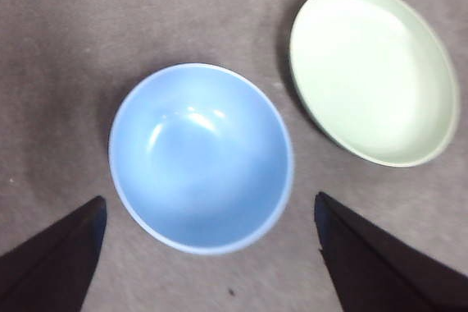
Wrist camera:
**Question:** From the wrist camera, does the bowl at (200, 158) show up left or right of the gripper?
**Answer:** left

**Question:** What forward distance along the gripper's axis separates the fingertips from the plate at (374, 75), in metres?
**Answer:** 0.292m

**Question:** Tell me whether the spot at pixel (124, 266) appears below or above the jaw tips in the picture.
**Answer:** below

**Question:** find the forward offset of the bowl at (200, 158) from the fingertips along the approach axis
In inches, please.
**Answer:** 7.0in

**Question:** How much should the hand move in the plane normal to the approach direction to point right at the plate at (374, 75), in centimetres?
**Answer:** 17.6cm to the right, 3.1cm down

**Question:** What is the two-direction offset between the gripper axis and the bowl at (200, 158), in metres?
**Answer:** 0.011m to the left, 0.073m down

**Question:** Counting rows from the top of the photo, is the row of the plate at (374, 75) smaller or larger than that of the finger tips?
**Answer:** smaller

